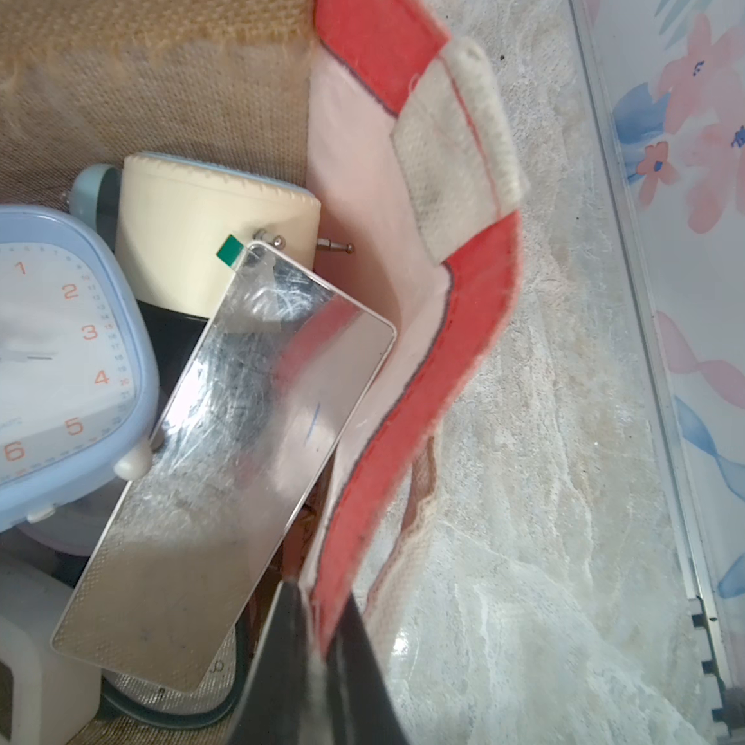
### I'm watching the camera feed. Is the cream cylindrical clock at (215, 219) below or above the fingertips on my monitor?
above

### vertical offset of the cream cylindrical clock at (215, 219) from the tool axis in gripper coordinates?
up 2.3 inches

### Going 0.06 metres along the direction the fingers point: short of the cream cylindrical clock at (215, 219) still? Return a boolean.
true

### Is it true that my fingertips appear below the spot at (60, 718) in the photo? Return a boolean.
false

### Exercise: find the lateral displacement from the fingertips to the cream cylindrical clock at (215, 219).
left 1.8 inches

